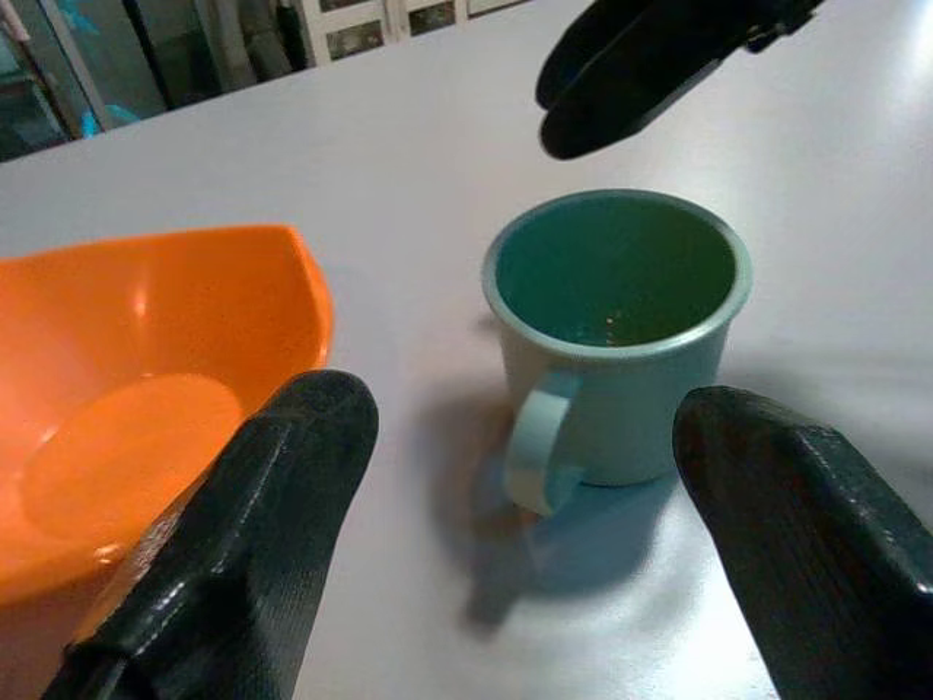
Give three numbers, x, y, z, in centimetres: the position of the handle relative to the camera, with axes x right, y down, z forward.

[2.0, 4.1, 17.9]

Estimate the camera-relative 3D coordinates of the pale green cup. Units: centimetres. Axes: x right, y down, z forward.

[5.7, -2.4, 23.4]

